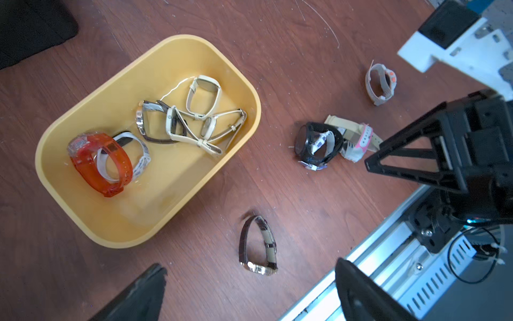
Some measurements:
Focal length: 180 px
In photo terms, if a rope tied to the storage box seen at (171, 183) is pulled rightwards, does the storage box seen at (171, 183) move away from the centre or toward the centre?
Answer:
Toward the centre
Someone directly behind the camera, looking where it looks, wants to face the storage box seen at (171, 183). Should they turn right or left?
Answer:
Left
